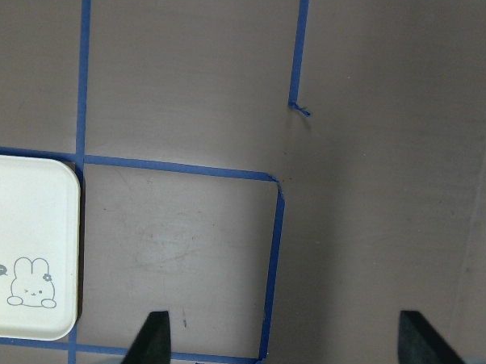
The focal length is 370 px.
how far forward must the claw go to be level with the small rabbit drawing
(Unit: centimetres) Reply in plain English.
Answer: That'd be 28.6 centimeters.
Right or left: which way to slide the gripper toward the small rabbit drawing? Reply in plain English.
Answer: Left.
